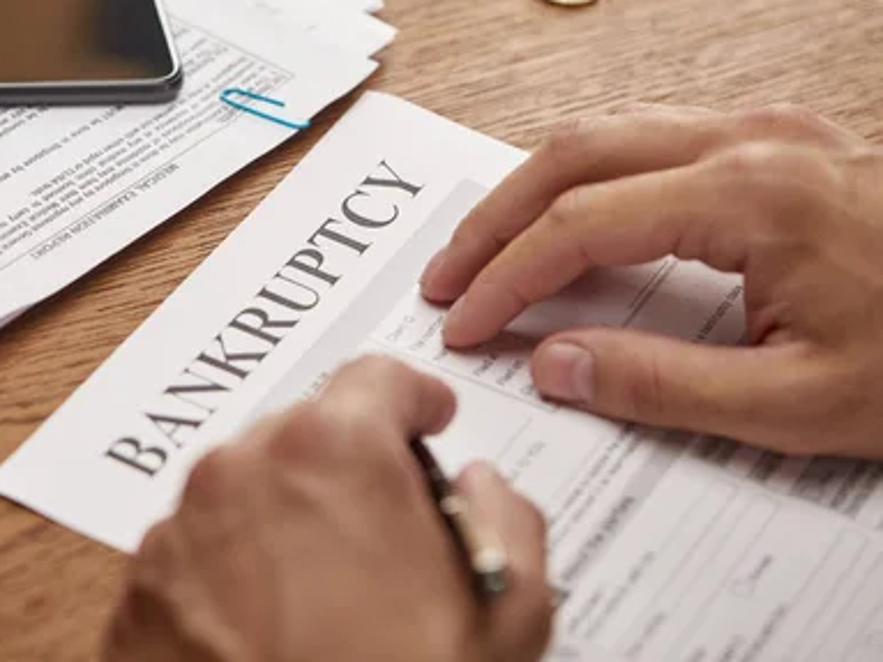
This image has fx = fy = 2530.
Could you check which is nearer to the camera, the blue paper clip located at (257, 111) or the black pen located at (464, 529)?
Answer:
The black pen.
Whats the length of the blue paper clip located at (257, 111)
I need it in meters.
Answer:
Probably 0.027 m.
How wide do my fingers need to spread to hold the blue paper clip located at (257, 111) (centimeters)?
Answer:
Probably around 0.7 cm.
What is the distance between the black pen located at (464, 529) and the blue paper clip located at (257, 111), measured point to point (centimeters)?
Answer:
roughly 18.5 cm
